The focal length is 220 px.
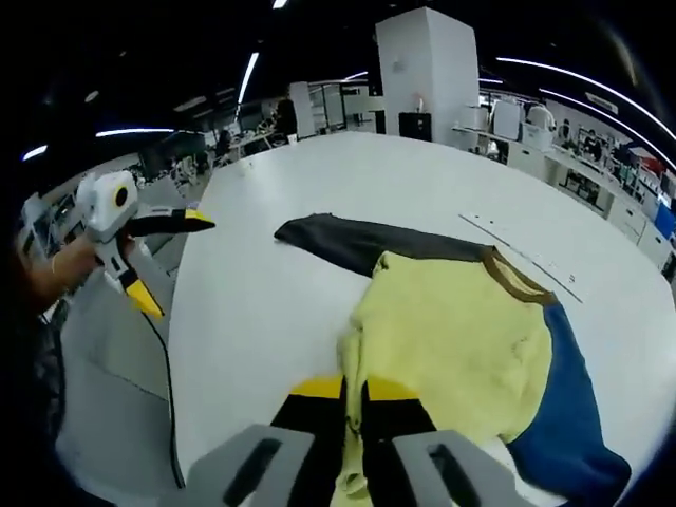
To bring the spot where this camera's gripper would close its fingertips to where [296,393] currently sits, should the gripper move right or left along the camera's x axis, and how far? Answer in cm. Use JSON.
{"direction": "left", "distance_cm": 3.5}

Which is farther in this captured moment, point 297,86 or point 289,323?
point 297,86

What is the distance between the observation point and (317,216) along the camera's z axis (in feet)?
1.435

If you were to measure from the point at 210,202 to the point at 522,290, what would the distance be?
93.4 centimetres

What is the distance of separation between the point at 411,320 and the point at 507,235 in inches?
11.31

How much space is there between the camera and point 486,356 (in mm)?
188

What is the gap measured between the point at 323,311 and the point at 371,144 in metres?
1.091

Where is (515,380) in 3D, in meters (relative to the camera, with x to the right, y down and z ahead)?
(0.167, 0.111, 0.158)

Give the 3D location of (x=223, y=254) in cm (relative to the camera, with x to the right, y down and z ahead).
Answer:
(-25.5, -3.4, 39.8)

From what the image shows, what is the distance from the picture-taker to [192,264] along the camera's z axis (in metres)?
0.388

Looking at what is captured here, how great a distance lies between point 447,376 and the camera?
0.183 meters

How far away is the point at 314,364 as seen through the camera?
0.216 meters

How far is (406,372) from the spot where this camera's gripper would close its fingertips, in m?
0.088

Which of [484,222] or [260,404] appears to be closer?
[260,404]

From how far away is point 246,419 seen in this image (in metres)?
0.169

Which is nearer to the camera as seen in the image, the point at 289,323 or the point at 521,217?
the point at 289,323

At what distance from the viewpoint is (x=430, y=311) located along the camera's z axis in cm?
24.3

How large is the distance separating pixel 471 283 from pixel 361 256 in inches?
6.49

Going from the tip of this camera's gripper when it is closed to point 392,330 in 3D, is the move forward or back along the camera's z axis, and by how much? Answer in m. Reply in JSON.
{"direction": "forward", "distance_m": 0.097}

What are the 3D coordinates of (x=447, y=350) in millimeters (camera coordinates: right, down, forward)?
(100, 82, 204)

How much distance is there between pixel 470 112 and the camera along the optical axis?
1.680 metres

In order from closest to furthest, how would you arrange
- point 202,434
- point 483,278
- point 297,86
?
point 202,434
point 483,278
point 297,86

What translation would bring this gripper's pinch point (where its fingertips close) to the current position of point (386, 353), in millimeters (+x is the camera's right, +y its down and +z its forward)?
(24, 25, 77)

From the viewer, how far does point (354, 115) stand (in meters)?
5.014

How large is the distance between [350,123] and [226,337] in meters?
6.427

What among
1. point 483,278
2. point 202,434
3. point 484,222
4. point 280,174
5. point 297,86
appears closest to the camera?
point 202,434

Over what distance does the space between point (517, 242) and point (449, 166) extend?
1.549ft
